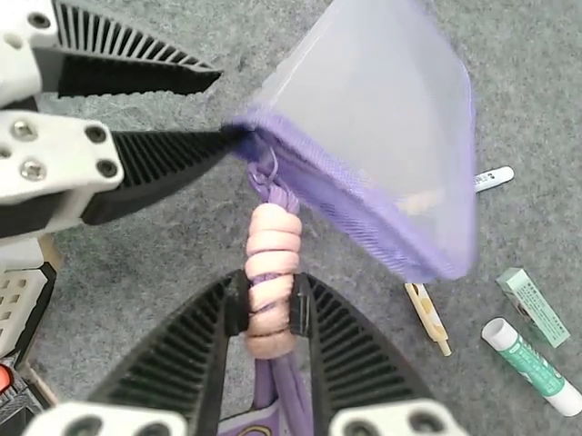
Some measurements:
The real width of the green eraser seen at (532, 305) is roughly 1.8 cm.
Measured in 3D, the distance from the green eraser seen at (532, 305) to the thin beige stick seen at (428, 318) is 7.6 cm.
